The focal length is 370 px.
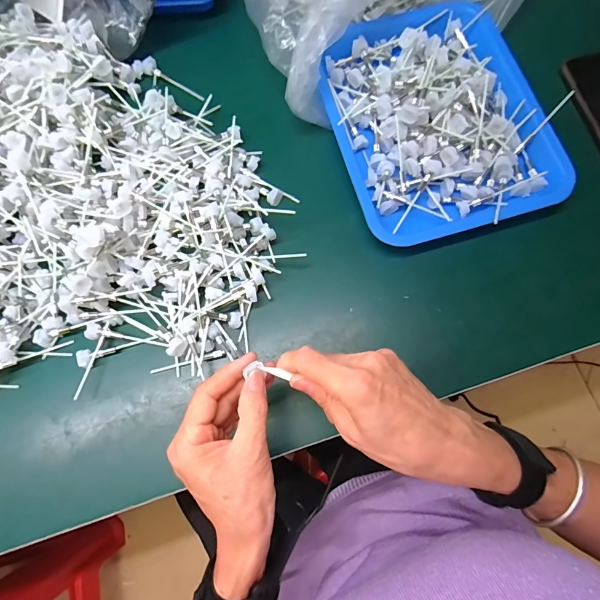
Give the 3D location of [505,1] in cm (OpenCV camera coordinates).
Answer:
(24.2, -35.2, 43.9)

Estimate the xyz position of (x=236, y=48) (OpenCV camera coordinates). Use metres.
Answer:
(-0.092, -0.367, 0.544)

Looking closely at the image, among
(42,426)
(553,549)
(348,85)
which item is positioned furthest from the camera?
(348,85)

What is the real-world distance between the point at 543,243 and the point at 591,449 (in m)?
1.081

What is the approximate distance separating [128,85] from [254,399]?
1.396 ft

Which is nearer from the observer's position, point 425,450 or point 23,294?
point 425,450

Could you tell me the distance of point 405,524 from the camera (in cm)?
34.5

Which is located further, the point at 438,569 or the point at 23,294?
the point at 23,294

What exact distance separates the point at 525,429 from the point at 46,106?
4.707 feet

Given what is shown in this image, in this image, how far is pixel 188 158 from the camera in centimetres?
42.2

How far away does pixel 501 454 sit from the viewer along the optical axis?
247 millimetres

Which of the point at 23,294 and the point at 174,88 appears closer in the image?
the point at 23,294

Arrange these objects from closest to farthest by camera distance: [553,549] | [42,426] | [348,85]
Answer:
[553,549] < [42,426] < [348,85]

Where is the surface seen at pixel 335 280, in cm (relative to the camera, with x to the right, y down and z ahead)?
(3.8, -2.1, 39.3)

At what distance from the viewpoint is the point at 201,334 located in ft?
1.178

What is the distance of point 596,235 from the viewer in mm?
396

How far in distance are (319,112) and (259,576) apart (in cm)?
44.0

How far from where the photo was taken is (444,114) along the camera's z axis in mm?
390

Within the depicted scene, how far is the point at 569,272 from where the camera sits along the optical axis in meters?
0.393

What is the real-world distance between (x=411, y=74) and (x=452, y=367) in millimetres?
318

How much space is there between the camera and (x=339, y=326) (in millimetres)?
376

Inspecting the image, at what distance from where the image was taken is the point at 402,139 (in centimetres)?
39.2

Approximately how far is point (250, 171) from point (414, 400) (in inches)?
12.01
